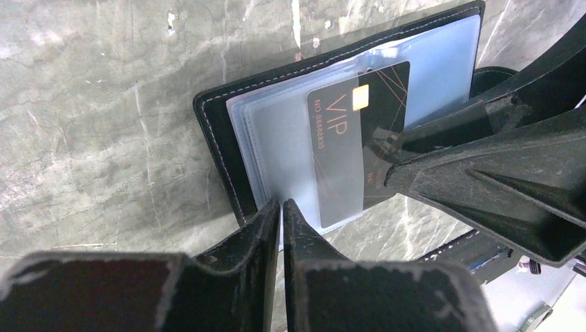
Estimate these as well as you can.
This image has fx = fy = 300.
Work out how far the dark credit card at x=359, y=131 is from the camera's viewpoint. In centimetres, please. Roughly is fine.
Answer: about 15 centimeters
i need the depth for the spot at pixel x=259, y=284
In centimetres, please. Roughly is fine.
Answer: about 8 centimeters
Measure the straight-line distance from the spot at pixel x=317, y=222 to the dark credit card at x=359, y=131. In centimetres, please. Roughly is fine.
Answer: about 6 centimeters
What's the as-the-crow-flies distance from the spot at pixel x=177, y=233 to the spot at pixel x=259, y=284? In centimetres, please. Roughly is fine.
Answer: about 8 centimeters
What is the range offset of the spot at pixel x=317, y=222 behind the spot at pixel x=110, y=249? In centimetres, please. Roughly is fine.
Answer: about 4 centimeters
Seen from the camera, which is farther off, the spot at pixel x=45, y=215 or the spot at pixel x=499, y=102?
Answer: the spot at pixel x=499, y=102
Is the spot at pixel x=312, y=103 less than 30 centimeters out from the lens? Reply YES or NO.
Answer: YES
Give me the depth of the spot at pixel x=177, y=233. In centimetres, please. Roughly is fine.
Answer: about 14 centimeters
